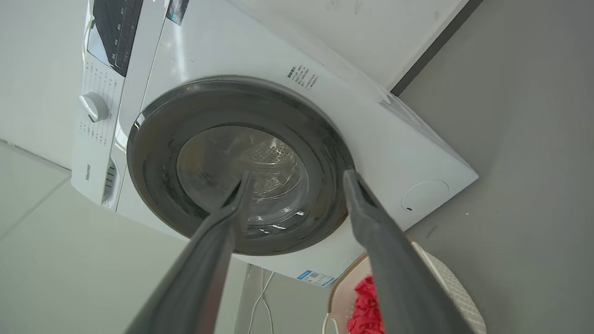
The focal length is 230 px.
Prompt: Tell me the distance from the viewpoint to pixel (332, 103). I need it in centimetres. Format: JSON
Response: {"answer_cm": 41.3}

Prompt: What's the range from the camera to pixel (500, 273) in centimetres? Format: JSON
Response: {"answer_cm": 42.5}

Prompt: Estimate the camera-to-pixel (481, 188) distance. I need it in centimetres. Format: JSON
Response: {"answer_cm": 52.8}

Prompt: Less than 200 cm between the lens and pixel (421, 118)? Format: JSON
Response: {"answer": true}

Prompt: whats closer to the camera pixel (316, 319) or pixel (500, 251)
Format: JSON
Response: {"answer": "pixel (500, 251)"}

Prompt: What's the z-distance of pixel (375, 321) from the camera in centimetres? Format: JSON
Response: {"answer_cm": 49.4}

